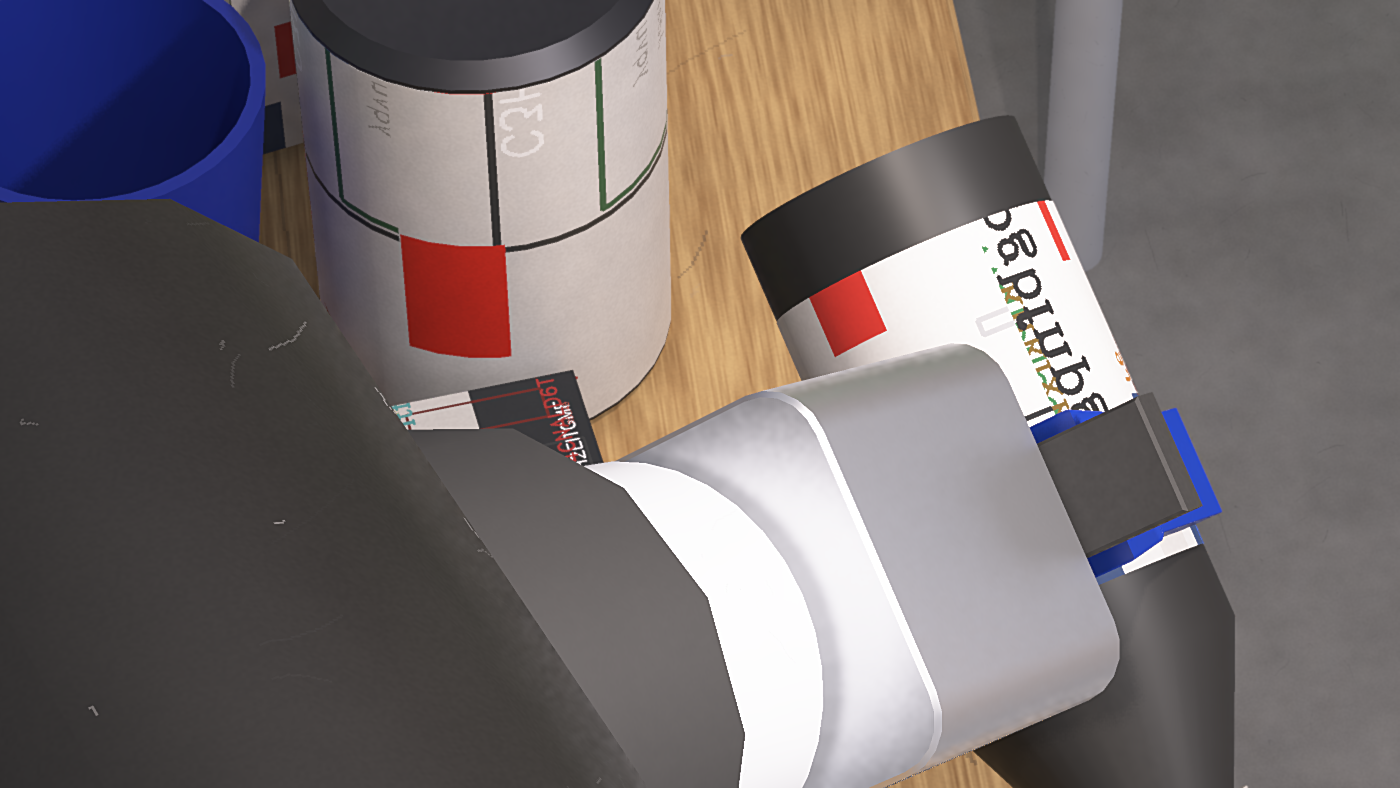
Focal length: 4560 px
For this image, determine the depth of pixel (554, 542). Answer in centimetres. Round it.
55

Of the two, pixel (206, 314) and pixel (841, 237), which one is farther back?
pixel (841, 237)

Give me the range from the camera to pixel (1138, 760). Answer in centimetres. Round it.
71

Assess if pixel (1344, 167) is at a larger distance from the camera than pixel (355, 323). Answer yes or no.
yes

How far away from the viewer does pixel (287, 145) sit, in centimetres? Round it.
101

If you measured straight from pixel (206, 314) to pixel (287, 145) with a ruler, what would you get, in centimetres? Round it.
48

